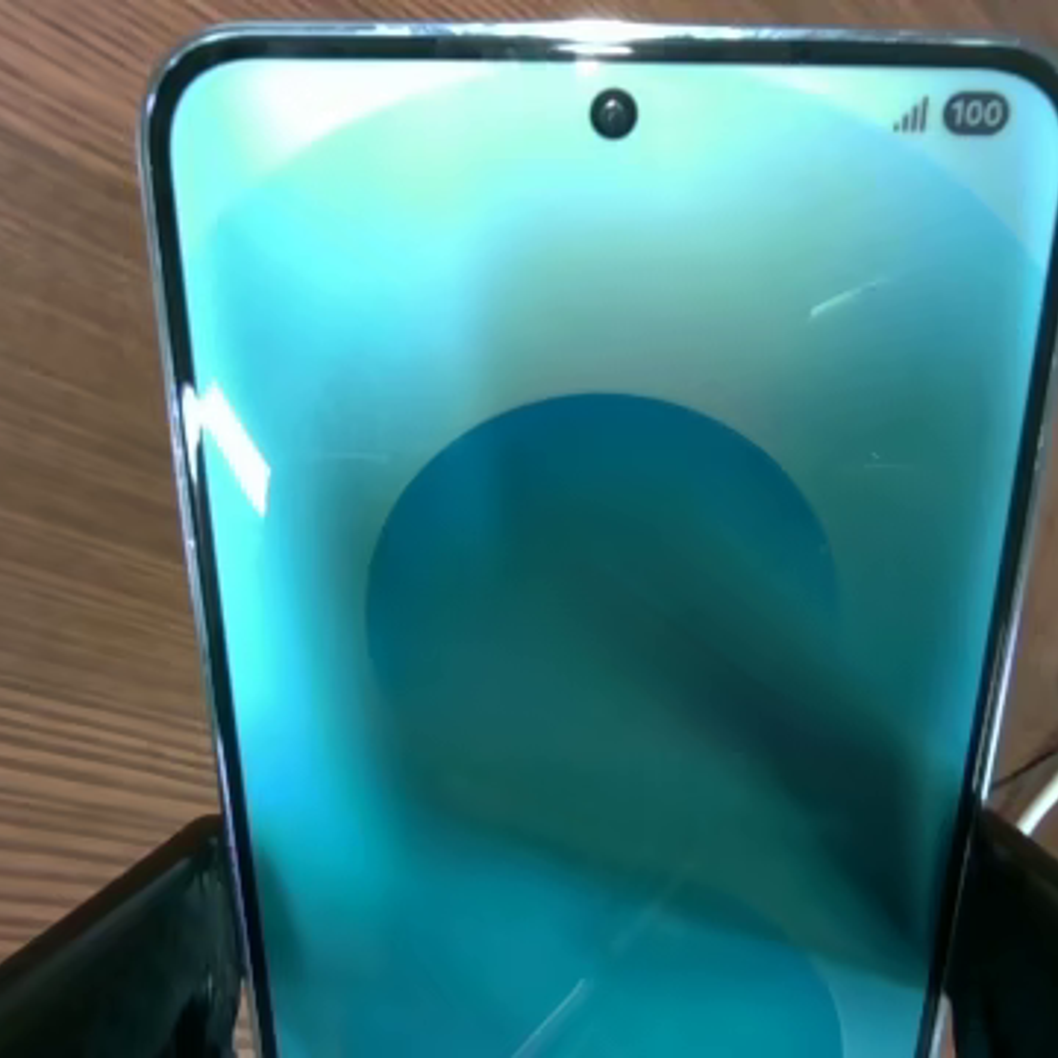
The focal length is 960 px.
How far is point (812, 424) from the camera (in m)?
0.076
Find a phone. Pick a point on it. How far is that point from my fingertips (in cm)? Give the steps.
Where the fingertips would meet: pixel (586, 868), depth ≈ 9.5 cm
Phone: pixel (615, 280), depth ≈ 7.3 cm
Forward = object depth - fingertip depth = 7.3 - 9.5 = -2.2 cm
Right of the fingertips ≈ 0.2 cm
Down from the fingertips ≈ -5.3 cm
Distance = sqrt(forward^2 + right^2 + down^2) = sqrt((-2.2)^2 + 0.2^2 + (-5.3)^2) = 5.7 cm
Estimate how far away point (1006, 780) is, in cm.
44.2
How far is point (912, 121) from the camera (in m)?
0.068
